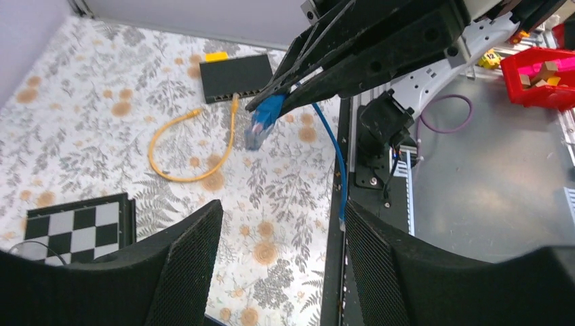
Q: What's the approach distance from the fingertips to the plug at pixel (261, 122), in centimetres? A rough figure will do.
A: 3 cm
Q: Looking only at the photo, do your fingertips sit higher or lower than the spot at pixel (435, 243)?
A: higher
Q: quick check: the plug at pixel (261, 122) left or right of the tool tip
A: left
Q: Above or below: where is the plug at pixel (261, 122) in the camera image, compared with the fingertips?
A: above
